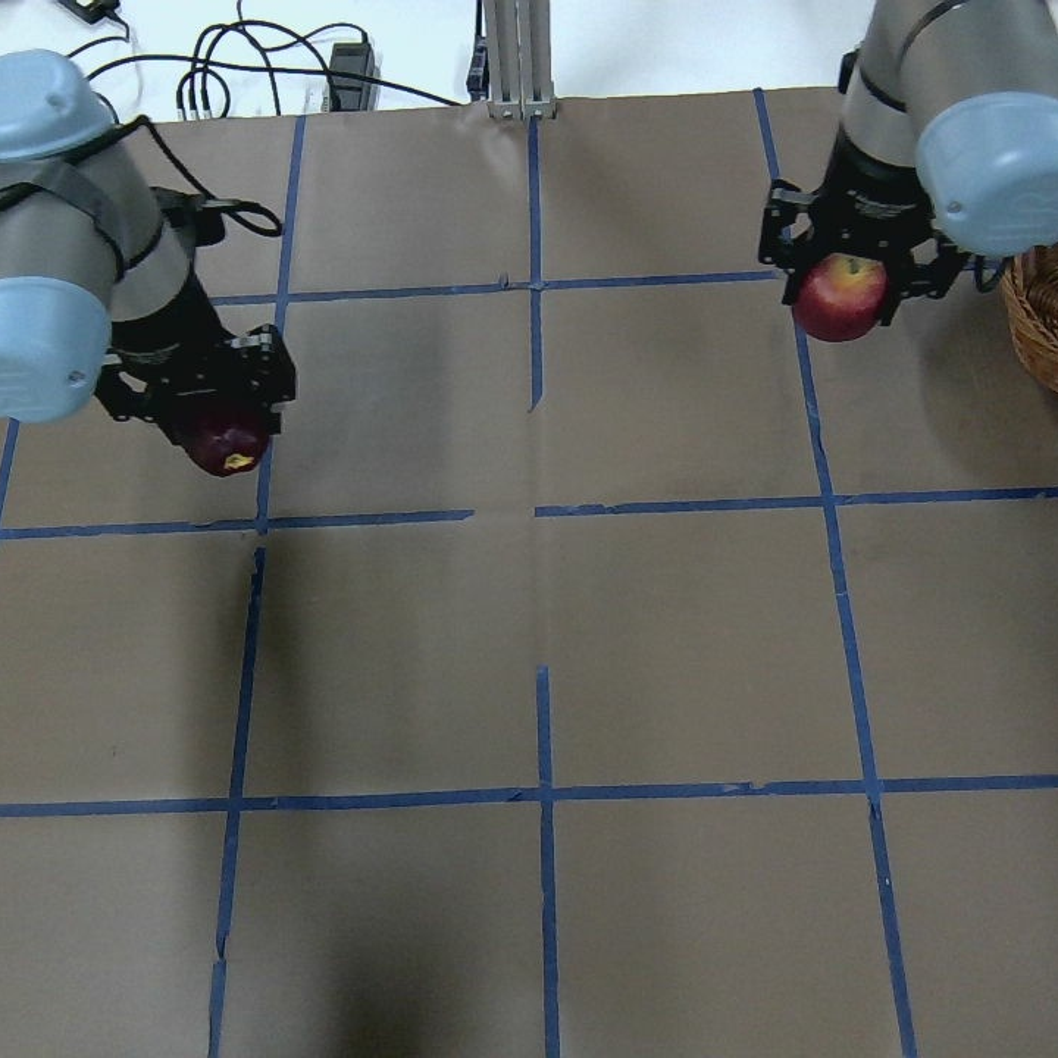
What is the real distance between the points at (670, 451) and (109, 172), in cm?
51.2
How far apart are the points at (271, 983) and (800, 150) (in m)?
0.895
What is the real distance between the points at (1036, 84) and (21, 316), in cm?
48.0
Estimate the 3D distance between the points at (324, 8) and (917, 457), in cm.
92.1
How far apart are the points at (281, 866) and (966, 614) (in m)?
0.573
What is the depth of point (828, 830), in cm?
76.7
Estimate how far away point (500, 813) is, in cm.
78.0
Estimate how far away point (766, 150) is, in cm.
103.4
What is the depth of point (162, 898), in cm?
77.1
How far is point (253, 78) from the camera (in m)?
1.224
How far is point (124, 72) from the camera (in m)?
1.245
